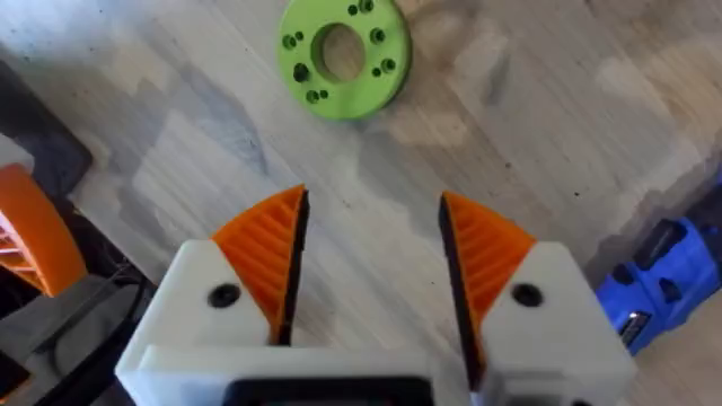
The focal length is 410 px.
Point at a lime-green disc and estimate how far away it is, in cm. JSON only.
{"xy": [336, 99], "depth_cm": 28.0}
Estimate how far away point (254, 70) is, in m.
0.307
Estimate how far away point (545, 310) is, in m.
0.139
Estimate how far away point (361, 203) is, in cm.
32.9
